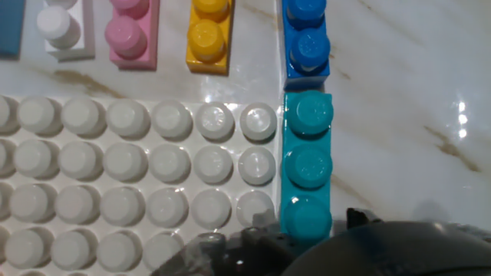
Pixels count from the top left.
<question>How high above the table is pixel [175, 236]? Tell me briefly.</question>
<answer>Measured up from the table, pixel [175, 236] is at 0.030 m.</answer>
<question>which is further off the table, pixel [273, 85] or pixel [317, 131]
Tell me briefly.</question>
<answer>The one that's higher is pixel [317, 131].</answer>
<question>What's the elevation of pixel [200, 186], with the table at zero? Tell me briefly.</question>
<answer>Pixel [200, 186] is 0.025 m above the table.</answer>
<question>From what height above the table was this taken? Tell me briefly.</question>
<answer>The lens's height over the table is 0.283 m.</answer>
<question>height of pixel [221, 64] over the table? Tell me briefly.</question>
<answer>Measured up from the table, pixel [221, 64] is at 0.017 m.</answer>
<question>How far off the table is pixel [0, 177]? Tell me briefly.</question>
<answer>Pixel [0, 177] is 0.023 m above the table.</answer>
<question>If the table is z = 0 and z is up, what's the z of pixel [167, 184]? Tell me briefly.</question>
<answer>Relative to the table, the height of pixel [167, 184] is 0.025 m.</answer>
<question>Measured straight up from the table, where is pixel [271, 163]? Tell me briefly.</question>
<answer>Pixel [271, 163] is 0.038 m above the table.</answer>
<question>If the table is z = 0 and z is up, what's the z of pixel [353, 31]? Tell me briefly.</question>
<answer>Pixel [353, 31] is 0.000 m above the table.</answer>
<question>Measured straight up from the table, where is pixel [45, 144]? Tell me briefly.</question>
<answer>Relative to the table, the height of pixel [45, 144] is 0.036 m.</answer>
